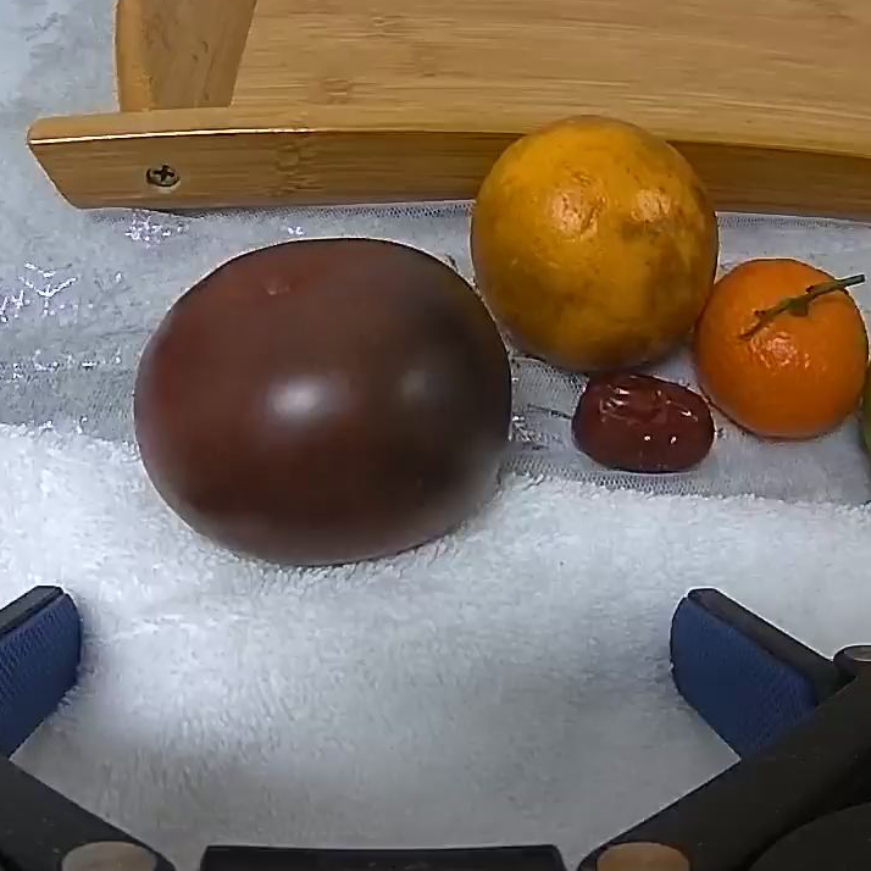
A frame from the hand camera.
Of the two ends of the x-interval covering the dark purple round fruit at (321, 397) and the stem at (795, 303), which, right or left, is set by the dark purple round fruit at (321, 397)? -> left
Starting a slow upward pan at the bottom of the picture, which would a viewer see before the other: the large orange at (592, 220) or the dark purple round fruit at (321, 397)? -> the dark purple round fruit
Counting the dark purple round fruit at (321, 397) and the large orange at (592, 220), how many lie further left in the image than the large orange at (592, 220): one or none? -> one
Turn the picture a quarter turn clockwise: would the large orange at (592, 220) be above or below the stem at (795, 303)? -> above
